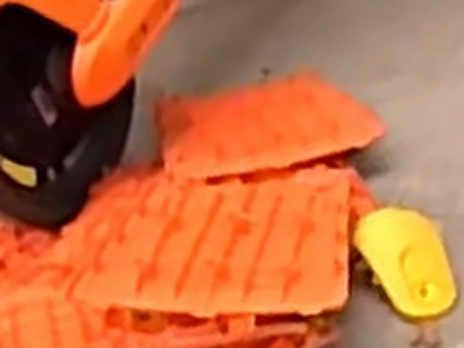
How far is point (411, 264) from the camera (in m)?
1.510
